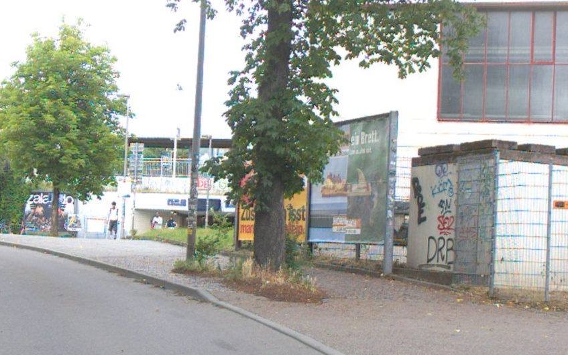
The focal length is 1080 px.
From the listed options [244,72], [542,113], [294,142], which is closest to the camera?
[294,142]

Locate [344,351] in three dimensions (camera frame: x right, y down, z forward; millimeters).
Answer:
(644, 1772, 11643)

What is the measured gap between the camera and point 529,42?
41649mm

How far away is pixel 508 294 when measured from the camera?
1889cm

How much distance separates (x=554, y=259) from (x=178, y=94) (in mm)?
53324

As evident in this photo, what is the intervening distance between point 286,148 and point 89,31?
3961 cm

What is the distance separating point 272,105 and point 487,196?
4708 millimetres

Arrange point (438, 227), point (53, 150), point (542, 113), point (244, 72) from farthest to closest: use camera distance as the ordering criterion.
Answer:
point (53, 150) > point (542, 113) > point (438, 227) > point (244, 72)

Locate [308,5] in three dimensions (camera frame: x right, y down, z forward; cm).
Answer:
(44, -309, 2065)

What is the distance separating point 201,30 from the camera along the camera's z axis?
23104mm

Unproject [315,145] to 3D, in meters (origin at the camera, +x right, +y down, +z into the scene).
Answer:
(0.54, -0.53, 18.87)

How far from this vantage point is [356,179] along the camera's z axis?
24.1 m

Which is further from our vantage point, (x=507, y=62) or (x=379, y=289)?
(x=507, y=62)

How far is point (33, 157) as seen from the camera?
52.9 m

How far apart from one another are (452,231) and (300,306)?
6325 millimetres

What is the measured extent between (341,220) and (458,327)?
34.5ft

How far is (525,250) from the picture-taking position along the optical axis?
2098cm

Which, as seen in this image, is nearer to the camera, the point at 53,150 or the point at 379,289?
the point at 379,289

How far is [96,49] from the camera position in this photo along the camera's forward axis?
56.1 m

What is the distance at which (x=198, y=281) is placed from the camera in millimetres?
20004

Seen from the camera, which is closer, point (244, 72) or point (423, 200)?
point (244, 72)

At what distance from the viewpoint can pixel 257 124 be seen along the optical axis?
20.5 meters

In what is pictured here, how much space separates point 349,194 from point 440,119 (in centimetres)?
1833
